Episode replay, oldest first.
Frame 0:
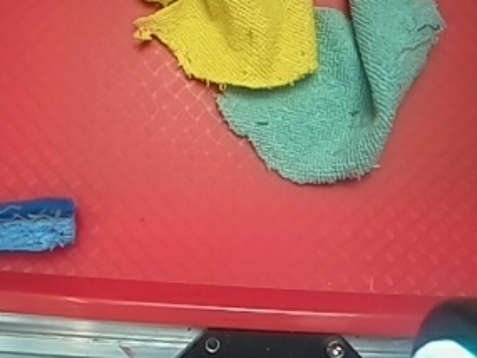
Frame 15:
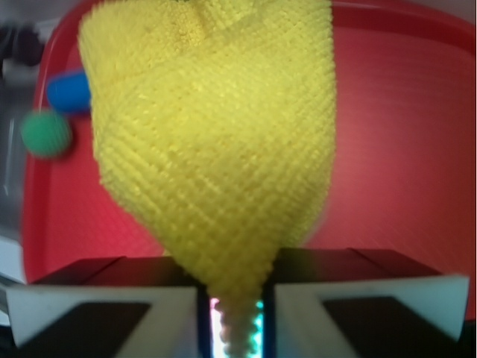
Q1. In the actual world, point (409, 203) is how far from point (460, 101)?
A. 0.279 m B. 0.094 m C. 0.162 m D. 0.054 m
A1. B.

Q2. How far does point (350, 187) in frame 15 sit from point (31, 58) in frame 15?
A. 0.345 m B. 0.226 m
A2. A.

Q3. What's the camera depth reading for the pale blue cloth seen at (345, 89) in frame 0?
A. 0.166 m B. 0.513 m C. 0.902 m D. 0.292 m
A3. D.

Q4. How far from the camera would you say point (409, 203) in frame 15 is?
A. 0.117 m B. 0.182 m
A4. B.

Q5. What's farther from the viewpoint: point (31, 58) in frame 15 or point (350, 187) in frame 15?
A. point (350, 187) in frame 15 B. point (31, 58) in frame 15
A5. B.

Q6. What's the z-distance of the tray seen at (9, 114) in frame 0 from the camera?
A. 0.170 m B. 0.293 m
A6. B.

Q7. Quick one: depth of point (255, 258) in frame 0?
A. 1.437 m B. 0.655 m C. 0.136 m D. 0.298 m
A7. D.

